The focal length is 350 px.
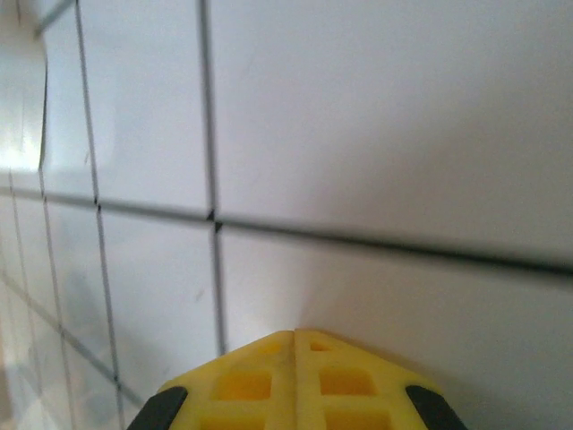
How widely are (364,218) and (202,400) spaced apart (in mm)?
47

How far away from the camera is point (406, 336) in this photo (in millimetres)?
73

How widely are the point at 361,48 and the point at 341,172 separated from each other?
2.5 cm

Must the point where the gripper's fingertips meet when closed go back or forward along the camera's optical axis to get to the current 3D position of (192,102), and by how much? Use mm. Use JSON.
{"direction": "forward", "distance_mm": 19}

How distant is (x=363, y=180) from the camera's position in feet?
0.246

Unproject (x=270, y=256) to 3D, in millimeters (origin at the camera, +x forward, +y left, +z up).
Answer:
(98, 4, -10)

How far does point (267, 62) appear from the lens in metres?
0.089

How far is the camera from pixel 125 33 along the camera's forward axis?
0.444ft

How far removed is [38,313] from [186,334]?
246mm

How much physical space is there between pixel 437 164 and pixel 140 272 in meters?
0.134

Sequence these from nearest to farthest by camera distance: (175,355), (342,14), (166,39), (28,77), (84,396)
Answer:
(342,14)
(166,39)
(175,355)
(28,77)
(84,396)

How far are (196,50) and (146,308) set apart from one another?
11.0 cm

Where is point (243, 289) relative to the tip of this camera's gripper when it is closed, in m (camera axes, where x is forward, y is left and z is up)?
(0.015, 0.015, 0.013)

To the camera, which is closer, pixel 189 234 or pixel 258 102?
pixel 258 102

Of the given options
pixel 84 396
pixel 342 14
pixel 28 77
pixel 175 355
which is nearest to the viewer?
pixel 342 14

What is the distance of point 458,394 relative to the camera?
68 millimetres

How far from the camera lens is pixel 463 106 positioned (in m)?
0.060

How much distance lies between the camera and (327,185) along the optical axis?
0.268 ft

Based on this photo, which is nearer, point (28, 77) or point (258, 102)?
point (258, 102)

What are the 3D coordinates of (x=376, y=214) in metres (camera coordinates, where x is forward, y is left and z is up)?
(0.074, -0.019, 0.001)

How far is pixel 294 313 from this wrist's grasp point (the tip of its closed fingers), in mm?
9

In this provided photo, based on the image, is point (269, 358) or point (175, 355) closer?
point (269, 358)

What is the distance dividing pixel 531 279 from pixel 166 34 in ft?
0.402

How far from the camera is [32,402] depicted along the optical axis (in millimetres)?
378

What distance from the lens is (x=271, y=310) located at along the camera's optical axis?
0.331 ft

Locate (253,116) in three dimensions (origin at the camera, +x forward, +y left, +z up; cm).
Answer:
(9.5, 0.9, 2.7)

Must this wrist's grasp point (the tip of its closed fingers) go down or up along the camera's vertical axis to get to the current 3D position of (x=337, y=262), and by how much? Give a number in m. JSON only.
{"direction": "up", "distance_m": 0.024}
